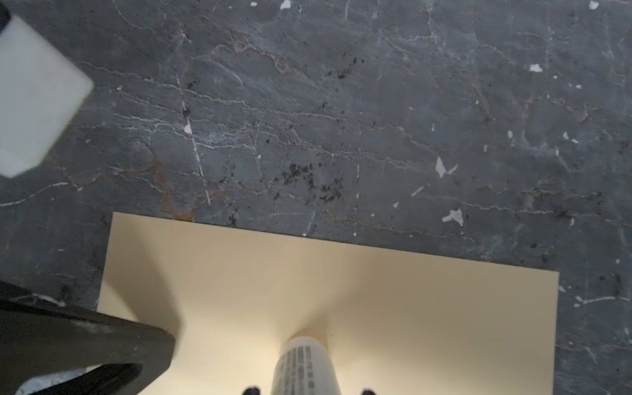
The range from the camera to point <604, 64> is 0.198 metres.
The image puts point <447, 142> at a depth of 0.184 metres.
The z-distance from the camera to point <484, 244> is 0.179 metres.
Relative to the camera, point <193, 263> sits at a depth of 0.164 metres.
The camera is separated from point <583, 363> by 0.178 metres.
The camera sees point <474, 69> at a depth of 0.190 metres.
